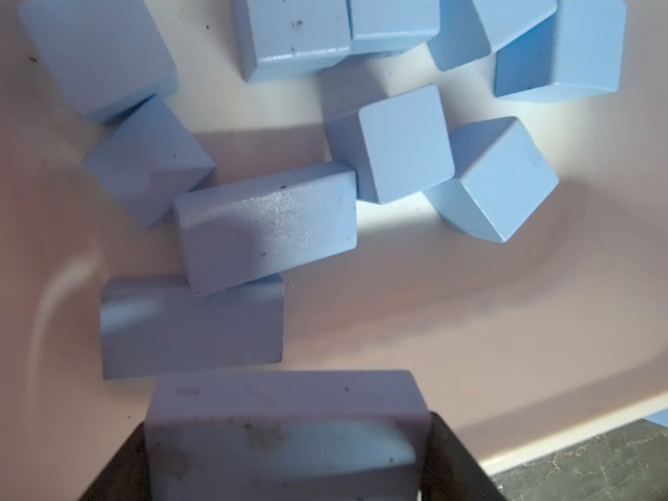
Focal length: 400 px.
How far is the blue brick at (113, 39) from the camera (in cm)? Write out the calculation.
Real size ≈ 2.9 cm
Endpoints: (50, 71), (153, 20)
Size in pixels = √((153 - 50)² + (71 - 20)²) = 115 px
Depth = focal length × real size / size in pixels = 400 × 2.9 / 115 = 10.1 cm
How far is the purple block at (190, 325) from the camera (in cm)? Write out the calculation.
Real size ≈ 5.9 cm
Endpoints: (102, 329), (283, 322)
Size in pixels = √((283 - 102)² + (329 - 322)²) = 181 px
Depth = focal length × real size / size in pixels = 400 × 5.9 / 181 = 13.0 cm
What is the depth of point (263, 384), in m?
0.09
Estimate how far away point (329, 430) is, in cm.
8.3
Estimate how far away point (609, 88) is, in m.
0.14
